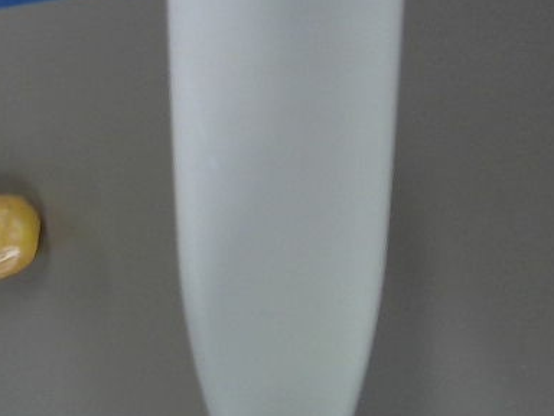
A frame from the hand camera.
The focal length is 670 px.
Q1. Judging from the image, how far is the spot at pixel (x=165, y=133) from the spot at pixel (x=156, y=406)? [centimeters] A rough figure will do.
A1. 18 centimeters.

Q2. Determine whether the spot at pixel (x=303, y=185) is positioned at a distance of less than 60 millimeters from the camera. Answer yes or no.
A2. No.

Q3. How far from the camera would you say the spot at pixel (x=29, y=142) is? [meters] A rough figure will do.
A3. 0.43 meters.

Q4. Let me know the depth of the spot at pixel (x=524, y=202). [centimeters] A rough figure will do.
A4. 33 centimeters.

